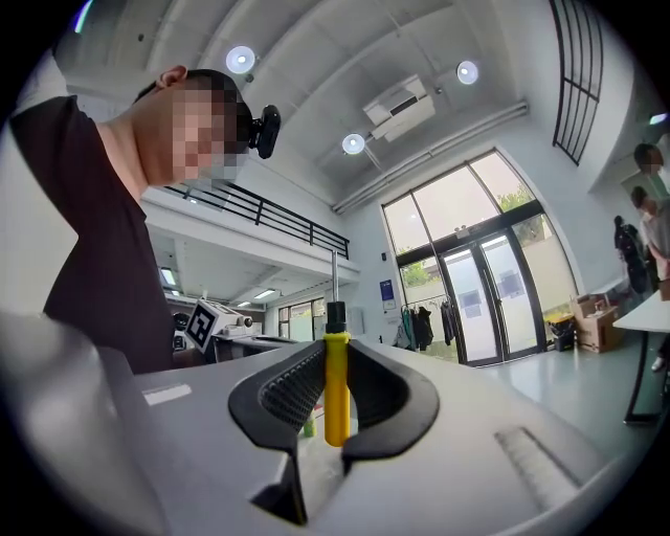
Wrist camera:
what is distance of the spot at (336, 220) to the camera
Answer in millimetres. 4703 mm
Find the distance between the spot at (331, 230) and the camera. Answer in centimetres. 431.3 cm
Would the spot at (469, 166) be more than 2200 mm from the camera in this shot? yes
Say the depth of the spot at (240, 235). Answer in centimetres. 221.0 cm
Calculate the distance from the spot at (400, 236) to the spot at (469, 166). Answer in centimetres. 255.6 cm
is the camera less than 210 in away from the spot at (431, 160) yes
